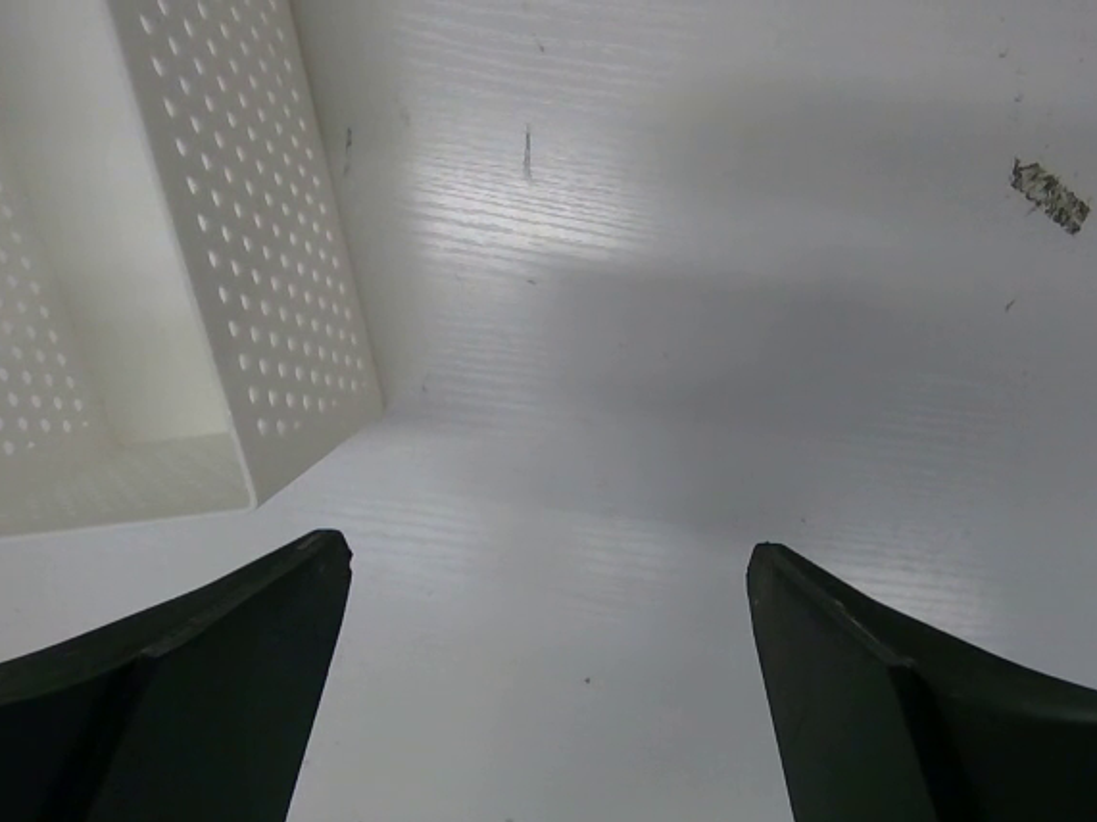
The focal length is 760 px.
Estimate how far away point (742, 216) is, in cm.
25.9
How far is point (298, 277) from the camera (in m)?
0.238
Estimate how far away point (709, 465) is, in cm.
28.9
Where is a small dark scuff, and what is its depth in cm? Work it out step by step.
Pixel: (1032, 181)
Edge pixels: (1013, 170), (1082, 222)
Size in the image = √((1082 − 1013)² + (222 − 170)²) = 86 px
Real size ≈ 2.9 cm
Depth = focal length × real size / size in the image = 760 × 2.9 / 86 = 25.6 cm
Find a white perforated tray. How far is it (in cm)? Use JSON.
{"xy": [166, 360], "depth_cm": 29.7}
